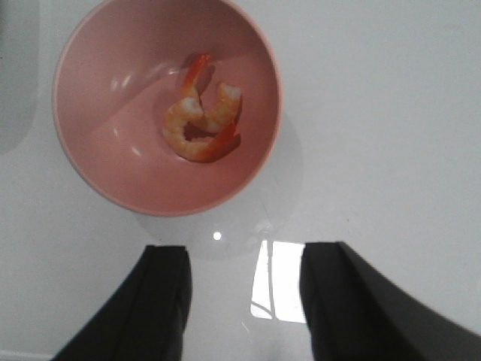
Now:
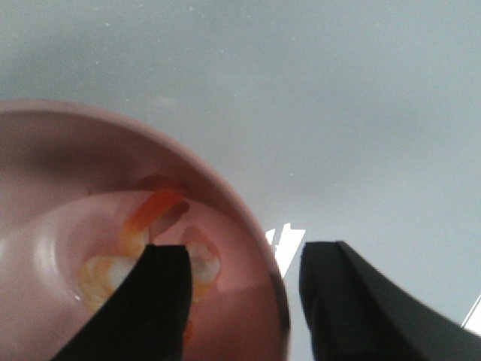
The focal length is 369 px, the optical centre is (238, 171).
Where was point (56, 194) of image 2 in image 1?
[147, 82]
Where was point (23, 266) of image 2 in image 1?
[136, 130]
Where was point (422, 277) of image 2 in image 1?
[369, 87]
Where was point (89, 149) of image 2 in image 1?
[163, 38]
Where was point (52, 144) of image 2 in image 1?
[145, 36]
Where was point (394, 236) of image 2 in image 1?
[344, 66]
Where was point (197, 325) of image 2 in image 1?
[242, 132]
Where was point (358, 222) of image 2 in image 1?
[320, 64]
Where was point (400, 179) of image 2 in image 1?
[336, 32]
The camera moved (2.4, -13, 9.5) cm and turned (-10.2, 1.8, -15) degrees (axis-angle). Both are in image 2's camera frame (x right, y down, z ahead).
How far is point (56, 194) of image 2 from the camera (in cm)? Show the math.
Match in image 1: (147, 82)
Lens distortion: small
With the camera's turn undone = (147, 82) rotated by (10.2, -1.8, 15) degrees = (165, -16)
Parallax in y = -16 - 194 = -210 px
Pixels from centre = -16 - 171 = -187 px
Depth = (focal length × move down - pixels from centre × move ahead) / parallax = (369 × (-13) - (-187) × 9.5) / (-210) = (-4797 - (-1776.5)) / (-210) = -3020.5 / (-210) = 14.4 cm
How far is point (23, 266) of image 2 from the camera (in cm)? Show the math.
Match in image 1: (136, 130)
Lens distortion: small
With the camera's turn undone = (136, 130) rotated by (10.2, -1.8, 15) degrees = (143, 33)
Parallax in y = 33 - 266 = -233 px
Pixels from centre = 33 - 171 = -138 px
Depth = (focal length × move down - pixels from centre × move ahead) / parallax = (369 × (-13) - (-138) × 9.5) / (-233) = (-4797 - (-1311)) / (-233) = -3486 / (-233) = 15.0 cm
